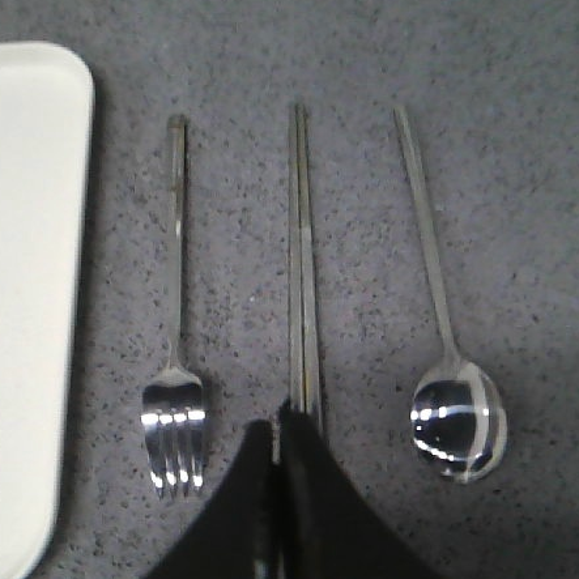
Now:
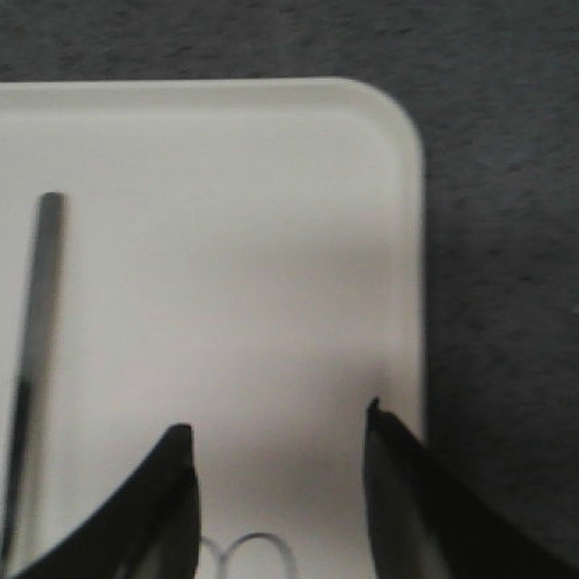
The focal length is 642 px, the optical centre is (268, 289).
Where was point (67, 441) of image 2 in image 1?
out of view
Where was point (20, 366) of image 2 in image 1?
out of view
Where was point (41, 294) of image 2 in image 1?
out of view
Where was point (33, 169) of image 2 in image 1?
out of view
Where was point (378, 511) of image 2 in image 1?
on the gripper
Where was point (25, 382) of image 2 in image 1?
out of view
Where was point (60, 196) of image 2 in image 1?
out of view
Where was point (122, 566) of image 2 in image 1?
on the gripper
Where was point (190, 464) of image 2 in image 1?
on the gripper
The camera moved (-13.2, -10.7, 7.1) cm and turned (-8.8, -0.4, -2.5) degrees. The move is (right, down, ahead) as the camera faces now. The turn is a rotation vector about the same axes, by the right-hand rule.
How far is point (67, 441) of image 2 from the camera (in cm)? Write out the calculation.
Same point in image 1: out of view, so can't triangulate
Estimated depth ≈ 21.8 cm
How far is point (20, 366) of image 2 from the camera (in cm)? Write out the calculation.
Same point in image 1: out of view, so can't triangulate
Estimated depth ≈ 22.4 cm
